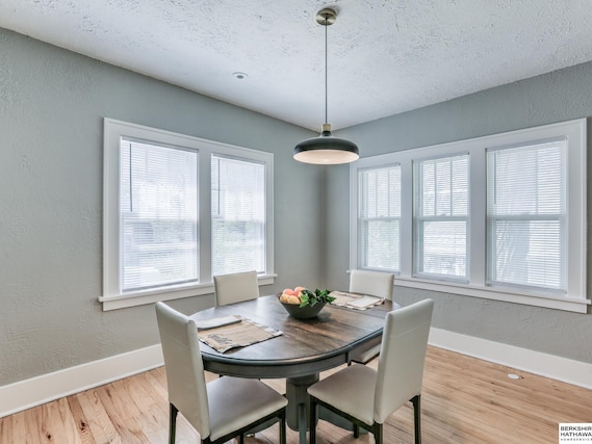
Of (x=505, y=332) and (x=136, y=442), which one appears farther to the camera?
(x=505, y=332)

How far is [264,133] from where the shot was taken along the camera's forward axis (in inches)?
154

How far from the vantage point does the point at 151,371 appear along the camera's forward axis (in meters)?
2.91

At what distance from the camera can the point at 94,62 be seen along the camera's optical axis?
2655 mm

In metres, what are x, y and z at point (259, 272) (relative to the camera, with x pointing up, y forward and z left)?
(-0.63, 3.88, 0.44)

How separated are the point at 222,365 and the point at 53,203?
78.2 inches

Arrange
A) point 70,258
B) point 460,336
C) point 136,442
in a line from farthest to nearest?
1. point 460,336
2. point 70,258
3. point 136,442

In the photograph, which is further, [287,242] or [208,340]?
[287,242]

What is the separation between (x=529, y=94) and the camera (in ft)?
9.45

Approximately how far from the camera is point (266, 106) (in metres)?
3.66

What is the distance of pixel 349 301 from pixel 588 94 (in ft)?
8.72

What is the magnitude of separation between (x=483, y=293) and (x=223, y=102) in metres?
3.41

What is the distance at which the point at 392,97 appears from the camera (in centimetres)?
336

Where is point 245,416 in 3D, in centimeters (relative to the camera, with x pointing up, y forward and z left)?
(-93, 151, 24)

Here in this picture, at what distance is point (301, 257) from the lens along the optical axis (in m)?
4.35

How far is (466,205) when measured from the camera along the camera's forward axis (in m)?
3.31

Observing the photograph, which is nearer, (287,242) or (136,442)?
(136,442)

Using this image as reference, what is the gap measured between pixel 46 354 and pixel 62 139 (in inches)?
64.8

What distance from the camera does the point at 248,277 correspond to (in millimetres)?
2816

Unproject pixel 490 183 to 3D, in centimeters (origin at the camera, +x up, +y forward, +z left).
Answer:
(39, 315, -199)

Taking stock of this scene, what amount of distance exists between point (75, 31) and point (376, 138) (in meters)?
3.15

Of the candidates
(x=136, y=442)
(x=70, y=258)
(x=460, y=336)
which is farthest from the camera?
(x=460, y=336)

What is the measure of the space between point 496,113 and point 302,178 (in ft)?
7.74
